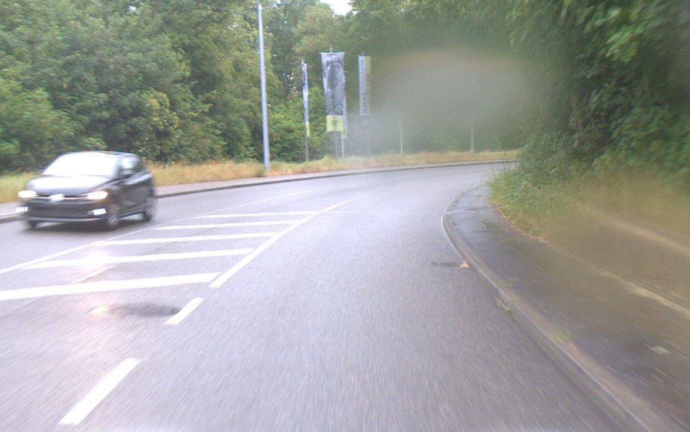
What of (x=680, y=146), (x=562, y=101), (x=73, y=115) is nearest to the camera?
(x=680, y=146)

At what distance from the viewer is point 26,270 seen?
11775 mm

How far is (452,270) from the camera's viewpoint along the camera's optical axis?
12.8 meters

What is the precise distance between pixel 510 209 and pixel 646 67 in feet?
20.1

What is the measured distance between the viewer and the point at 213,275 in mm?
11909

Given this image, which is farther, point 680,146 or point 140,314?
point 680,146

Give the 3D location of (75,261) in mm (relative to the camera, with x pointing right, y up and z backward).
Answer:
(-3664, -588, -12944)

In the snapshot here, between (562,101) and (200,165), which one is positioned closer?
(562,101)

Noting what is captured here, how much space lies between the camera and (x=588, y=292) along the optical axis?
9696 millimetres

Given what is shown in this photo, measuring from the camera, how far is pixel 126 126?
41550 millimetres

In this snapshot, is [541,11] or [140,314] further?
[541,11]

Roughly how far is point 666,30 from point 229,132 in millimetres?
46985

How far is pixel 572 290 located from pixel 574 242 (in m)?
3.59

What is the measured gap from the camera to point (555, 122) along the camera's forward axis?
2281 centimetres

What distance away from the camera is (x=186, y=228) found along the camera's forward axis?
18573 mm

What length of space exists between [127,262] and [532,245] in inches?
241

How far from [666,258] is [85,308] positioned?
18.9 ft

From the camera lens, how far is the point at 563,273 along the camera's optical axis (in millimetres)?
11335

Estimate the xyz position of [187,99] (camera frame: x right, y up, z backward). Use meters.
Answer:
(-8.30, 5.86, -49.65)

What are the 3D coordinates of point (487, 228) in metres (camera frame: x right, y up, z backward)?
(2.70, -0.22, -18.08)

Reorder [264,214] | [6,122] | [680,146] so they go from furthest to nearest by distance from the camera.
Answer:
[6,122]
[264,214]
[680,146]

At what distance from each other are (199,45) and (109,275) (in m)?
41.5

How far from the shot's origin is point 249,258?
1402cm
